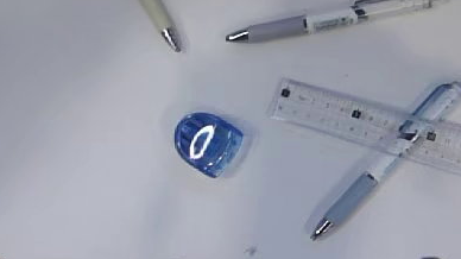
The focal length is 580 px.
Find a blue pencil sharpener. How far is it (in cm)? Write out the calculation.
Position in the image: (207, 140)
Edge pixels: (177, 124), (233, 158)
Apparent span = √((233 − 177)² + (158 − 124)²) = 66 px
Actual span ≈ 4.1 cm
Distance from the camera = focal length × actual span ÷ apparent span = 580 × 4.1 ÷ 66 = 36.0 cm
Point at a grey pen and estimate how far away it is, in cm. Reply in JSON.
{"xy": [444, 99], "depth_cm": 37.4}
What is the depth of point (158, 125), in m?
0.39
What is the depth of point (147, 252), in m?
0.38
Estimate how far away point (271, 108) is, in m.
0.39
